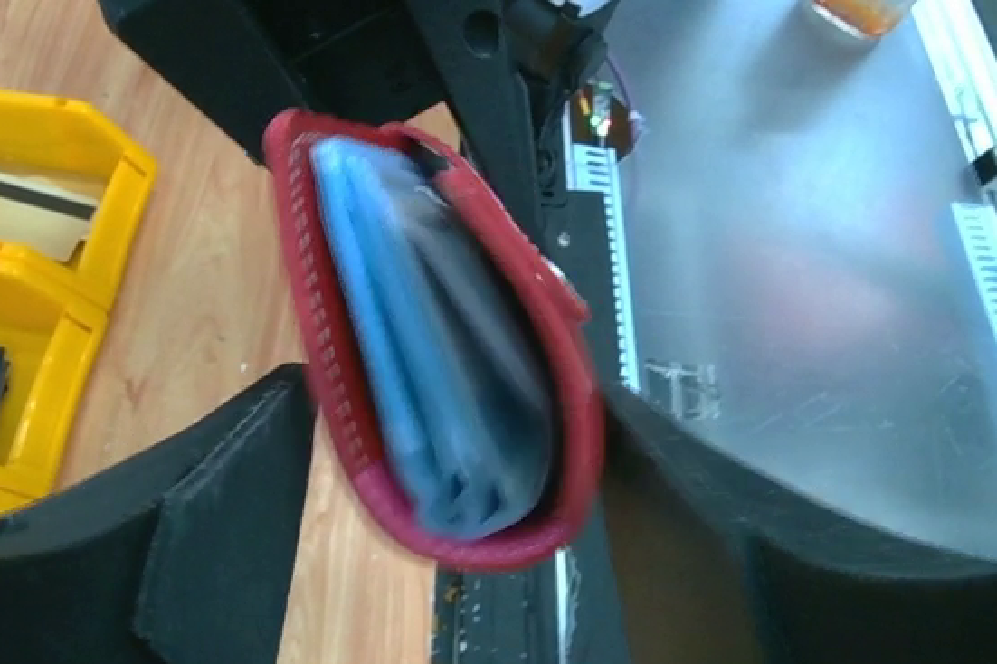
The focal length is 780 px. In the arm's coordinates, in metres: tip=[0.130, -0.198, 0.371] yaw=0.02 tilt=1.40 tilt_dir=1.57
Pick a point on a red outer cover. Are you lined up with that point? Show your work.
Red outer cover: pixel (525, 543)
Where the gripper would land, going straight down: (442, 391)
Gap right in the picture ≈ 0.011 m
Gap up in the picture ≈ -0.031 m
Picture right, in the arm's axes = (cos(yaw), sin(yaw)) = (cos(0.02), sin(0.02)) = (1.000, 0.020)
Picture up, in the arm's axes = (-sin(yaw), cos(yaw)) = (-0.020, 1.000)
Move = gap right × picture right + gap up × picture up = 0.011 × (1.000, 0.020) + (-0.031) × (-0.020, 1.000) = (0.012, -0.031) m
Goal = tip + move = (0.130, -0.198) + (0.012, -0.031) = (0.142, -0.229) m
Distance to move = √(0.012² + (-0.031)²) = 0.033 m
Lined up (within 0.02 m)? 0.033 ≥ 0.02, so no
